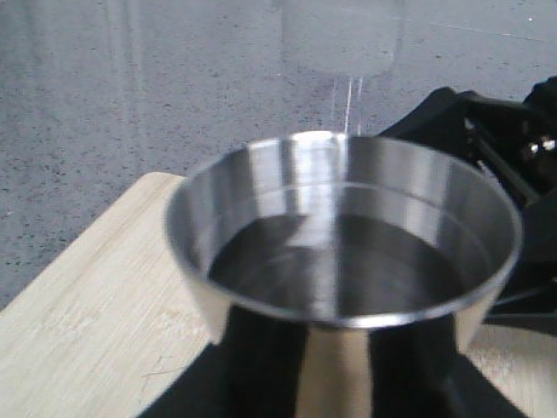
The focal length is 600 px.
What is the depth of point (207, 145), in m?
0.404
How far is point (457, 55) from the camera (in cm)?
63.5
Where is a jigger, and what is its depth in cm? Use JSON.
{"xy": [346, 262], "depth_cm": 10.7}
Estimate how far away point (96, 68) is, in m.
0.499
